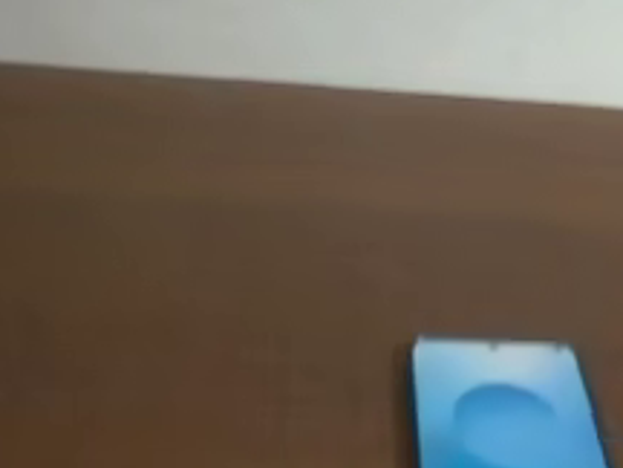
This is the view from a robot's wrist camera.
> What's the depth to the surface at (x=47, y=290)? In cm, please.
Approx. 44.0 cm.
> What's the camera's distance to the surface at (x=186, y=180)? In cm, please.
Approx. 52.2 cm.
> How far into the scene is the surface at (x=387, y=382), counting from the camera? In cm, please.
Approx. 39.8 cm.
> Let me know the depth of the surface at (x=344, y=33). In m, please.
Approx. 0.611 m.
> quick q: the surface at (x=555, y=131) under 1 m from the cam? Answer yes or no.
Yes.
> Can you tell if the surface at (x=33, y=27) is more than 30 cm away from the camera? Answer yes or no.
Yes.
